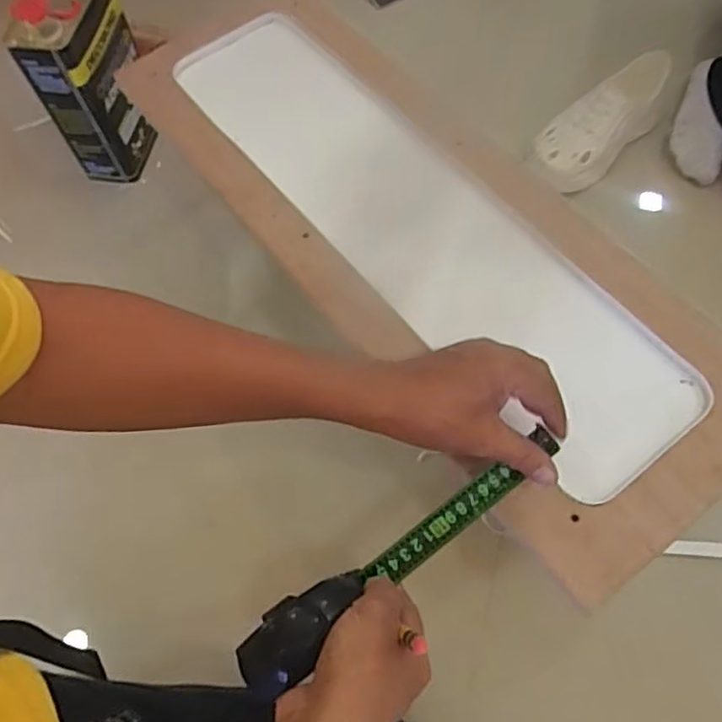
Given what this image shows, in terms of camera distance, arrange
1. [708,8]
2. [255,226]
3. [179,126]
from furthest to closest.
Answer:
[708,8] → [179,126] → [255,226]

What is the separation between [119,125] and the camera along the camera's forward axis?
2.873ft

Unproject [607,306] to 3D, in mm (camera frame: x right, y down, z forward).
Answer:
(205, -45, 529)

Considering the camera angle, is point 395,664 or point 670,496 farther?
point 670,496

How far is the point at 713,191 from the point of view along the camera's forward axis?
3.043 ft

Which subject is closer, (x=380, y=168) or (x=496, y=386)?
(x=496, y=386)

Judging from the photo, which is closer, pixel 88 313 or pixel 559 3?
pixel 88 313

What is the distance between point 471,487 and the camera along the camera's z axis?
17.22 inches

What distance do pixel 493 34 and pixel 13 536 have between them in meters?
1.183

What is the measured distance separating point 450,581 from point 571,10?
1.097 metres

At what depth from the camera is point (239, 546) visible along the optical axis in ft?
2.609

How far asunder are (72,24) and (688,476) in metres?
0.817

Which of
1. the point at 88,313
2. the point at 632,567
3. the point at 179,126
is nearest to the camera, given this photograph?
the point at 88,313

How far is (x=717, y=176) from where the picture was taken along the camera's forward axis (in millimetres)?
919

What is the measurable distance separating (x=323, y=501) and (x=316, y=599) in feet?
1.374

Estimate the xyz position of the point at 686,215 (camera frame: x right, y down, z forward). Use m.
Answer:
(0.485, -0.217, 0.951)

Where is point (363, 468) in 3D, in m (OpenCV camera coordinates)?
(0.004, 0.132, 0.785)

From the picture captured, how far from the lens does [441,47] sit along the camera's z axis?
1217 millimetres

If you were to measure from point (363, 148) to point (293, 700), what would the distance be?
53.7 cm

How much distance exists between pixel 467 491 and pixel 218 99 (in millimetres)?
527

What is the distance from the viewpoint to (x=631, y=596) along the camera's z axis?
0.690 metres

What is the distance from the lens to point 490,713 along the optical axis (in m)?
0.665

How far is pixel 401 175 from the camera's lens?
0.658m
